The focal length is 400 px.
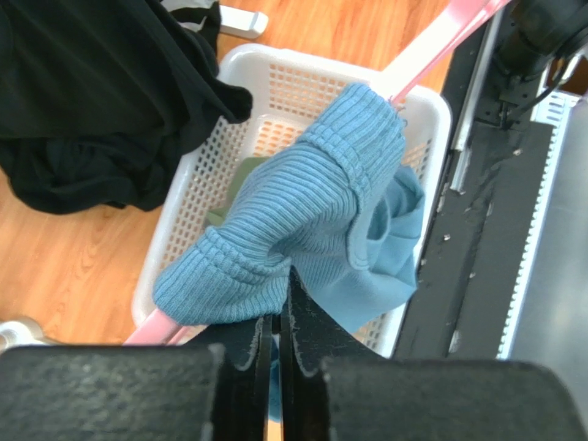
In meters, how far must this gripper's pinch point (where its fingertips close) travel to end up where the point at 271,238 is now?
0.055

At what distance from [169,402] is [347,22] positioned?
63.3 cm

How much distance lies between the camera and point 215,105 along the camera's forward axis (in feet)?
1.100

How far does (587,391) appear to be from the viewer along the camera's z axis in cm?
47.8

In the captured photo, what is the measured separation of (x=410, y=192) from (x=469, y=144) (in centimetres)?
18.8

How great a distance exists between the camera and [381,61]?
568 millimetres

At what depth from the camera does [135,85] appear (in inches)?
11.79

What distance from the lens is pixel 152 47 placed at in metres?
0.243

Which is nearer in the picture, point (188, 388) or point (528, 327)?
point (188, 388)

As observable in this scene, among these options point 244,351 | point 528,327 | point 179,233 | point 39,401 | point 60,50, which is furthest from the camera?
point 528,327

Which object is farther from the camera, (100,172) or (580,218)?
(580,218)

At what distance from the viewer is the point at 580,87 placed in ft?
1.801

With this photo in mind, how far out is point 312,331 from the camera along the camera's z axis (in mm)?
84

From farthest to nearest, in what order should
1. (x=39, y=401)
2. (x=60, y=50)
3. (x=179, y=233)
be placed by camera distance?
(x=179, y=233) > (x=60, y=50) > (x=39, y=401)

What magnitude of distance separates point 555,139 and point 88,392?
24.92 inches

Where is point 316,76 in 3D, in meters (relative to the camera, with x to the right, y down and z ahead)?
(0.025, -0.167, 0.464)

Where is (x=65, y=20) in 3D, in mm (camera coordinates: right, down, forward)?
(-128, -111, 216)

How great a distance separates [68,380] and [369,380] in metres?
0.024

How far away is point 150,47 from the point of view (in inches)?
9.58

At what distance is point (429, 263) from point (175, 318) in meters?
0.469

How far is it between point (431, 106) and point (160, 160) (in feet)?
1.076

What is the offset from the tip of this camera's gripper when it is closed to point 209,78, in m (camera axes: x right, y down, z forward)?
(-0.062, -0.135, 0.171)

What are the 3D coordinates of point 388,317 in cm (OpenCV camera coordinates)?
(9.4, 9.7, 40.1)

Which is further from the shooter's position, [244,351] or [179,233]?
[179,233]

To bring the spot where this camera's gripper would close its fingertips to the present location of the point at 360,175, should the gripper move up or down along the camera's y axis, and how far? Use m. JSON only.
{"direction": "up", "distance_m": 0.032}

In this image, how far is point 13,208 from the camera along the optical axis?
1.752 ft

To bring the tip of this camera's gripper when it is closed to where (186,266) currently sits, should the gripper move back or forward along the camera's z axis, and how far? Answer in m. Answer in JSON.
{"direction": "back", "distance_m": 0.060}
